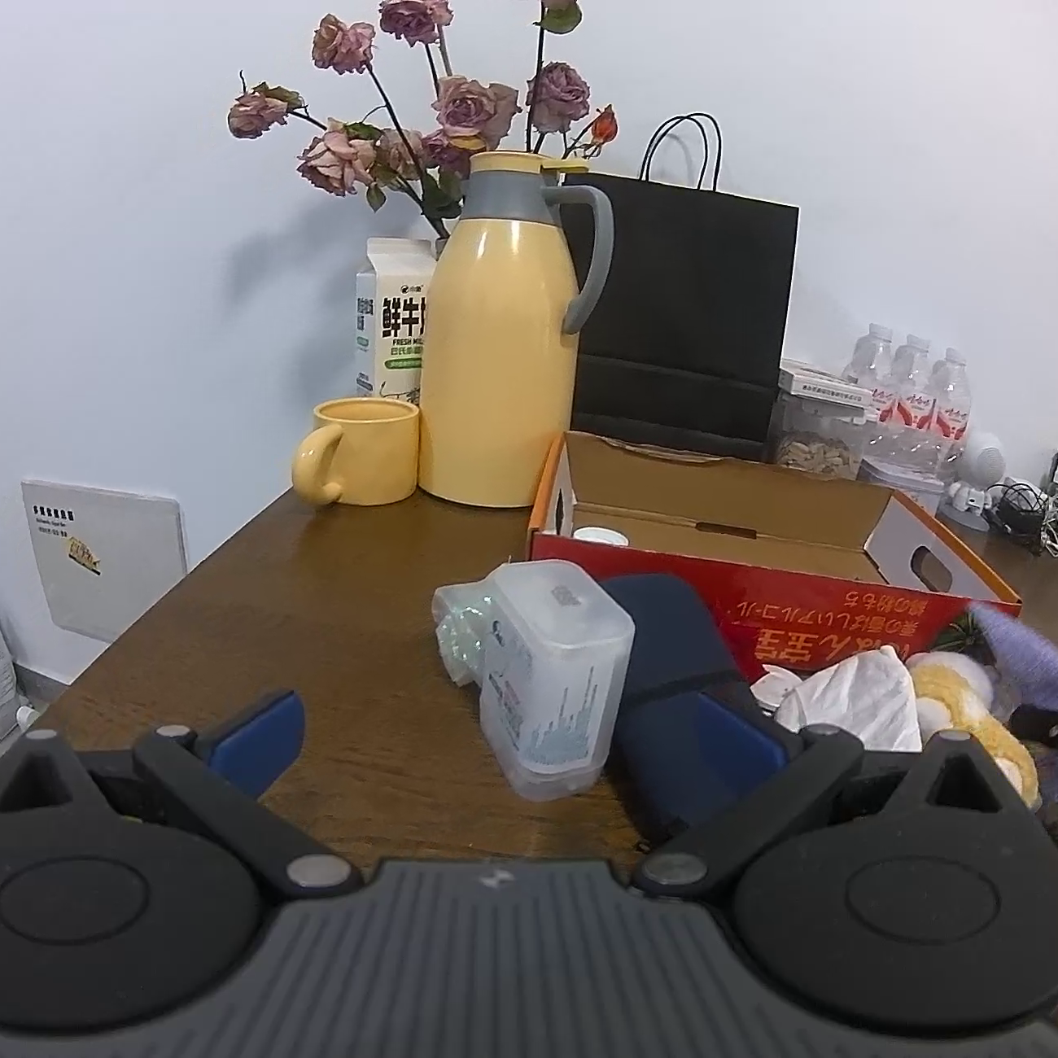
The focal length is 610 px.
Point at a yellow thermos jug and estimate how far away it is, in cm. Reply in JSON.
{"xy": [509, 310], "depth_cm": 46.8}
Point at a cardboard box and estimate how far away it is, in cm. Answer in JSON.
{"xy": [807, 534], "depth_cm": 52.0}
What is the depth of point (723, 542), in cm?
51.1
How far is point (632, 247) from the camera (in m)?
0.57
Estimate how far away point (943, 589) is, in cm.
37.7
